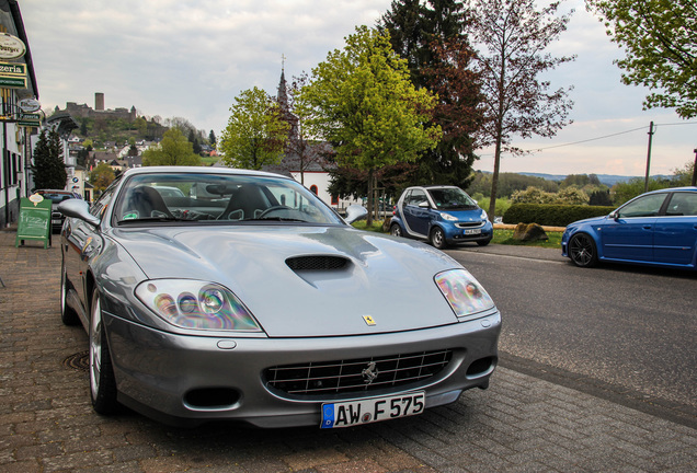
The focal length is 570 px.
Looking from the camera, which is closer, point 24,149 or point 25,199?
point 25,199

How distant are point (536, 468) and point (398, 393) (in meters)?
0.67

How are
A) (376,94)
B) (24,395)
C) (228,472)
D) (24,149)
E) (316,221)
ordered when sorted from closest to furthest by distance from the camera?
1. (228,472)
2. (24,395)
3. (316,221)
4. (376,94)
5. (24,149)

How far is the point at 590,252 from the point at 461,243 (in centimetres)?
627

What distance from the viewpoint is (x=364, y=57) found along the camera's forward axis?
83.9 feet

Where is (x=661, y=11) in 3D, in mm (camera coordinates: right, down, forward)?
(7825, -5632, 14133)

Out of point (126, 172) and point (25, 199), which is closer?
point (126, 172)

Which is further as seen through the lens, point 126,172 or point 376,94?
point 376,94

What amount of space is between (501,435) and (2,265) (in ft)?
33.4

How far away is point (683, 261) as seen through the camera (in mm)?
8969

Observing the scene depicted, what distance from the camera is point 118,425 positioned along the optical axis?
2832 mm

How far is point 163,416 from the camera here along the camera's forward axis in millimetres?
2383

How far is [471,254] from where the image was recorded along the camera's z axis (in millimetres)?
13016

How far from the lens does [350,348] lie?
2393mm

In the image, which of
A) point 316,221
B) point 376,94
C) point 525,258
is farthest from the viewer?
point 376,94

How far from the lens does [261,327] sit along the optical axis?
237 centimetres

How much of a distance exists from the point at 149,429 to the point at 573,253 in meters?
9.52

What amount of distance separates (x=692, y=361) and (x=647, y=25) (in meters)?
13.1

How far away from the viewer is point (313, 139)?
27359mm

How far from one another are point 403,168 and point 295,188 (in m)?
36.3

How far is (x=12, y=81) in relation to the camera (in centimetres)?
1540

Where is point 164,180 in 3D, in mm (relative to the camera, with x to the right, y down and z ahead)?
(-1299, -399, 4000)

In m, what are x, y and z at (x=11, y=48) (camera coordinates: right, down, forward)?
(-9.90, -5.52, 16.59)
